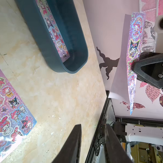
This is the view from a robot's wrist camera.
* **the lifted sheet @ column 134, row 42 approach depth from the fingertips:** 0.098 metres
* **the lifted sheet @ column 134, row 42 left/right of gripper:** right
